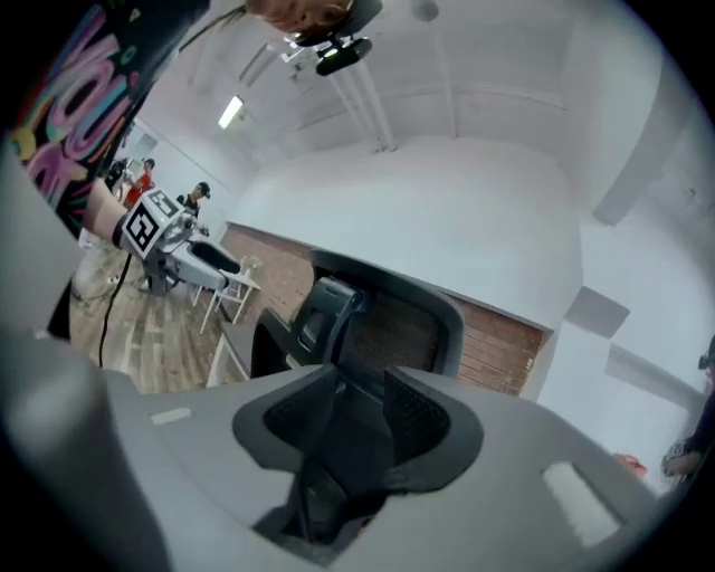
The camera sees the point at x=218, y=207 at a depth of 325.1 centimeters.
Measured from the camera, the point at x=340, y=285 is 20.0 centimeters away.
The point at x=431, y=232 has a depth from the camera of 108.4 centimeters.
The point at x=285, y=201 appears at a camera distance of 222.6 centimeters.
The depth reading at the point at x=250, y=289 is 185.9 centimeters.
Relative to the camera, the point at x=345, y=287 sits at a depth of 19.4 centimeters.
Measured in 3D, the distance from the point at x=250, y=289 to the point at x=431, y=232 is 204.5 centimeters.
